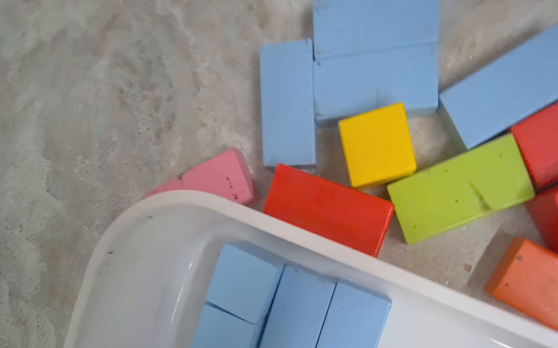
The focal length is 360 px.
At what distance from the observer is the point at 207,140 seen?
8.39 inches

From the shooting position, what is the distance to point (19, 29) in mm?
256

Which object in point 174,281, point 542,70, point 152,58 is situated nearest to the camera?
point 542,70

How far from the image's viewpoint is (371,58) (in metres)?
0.180

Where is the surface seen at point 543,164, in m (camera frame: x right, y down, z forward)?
(0.117, -0.003, 0.153)

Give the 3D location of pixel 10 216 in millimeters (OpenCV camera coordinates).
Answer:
(-179, 28, 246)

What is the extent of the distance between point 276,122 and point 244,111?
29 millimetres

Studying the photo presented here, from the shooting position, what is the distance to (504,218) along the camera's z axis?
0.547 ft

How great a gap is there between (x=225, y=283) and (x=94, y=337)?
0.064m

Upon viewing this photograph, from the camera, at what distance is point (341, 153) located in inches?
7.56

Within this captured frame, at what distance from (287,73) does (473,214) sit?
0.362 ft

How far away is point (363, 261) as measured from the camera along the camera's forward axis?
0.405ft

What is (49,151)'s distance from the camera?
0.242 metres

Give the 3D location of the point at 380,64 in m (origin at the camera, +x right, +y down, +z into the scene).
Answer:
(0.049, -0.048, 0.179)

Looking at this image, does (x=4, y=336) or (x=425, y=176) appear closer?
(x=425, y=176)

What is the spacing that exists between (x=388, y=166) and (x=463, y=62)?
68 millimetres

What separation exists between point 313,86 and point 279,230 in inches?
3.26

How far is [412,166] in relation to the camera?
157mm

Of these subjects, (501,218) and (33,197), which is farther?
(33,197)

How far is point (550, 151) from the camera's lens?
0.153 meters

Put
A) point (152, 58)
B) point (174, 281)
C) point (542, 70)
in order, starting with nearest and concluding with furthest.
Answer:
point (542, 70) → point (174, 281) → point (152, 58)

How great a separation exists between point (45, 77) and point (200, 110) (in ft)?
0.362

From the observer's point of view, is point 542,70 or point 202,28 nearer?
point 542,70
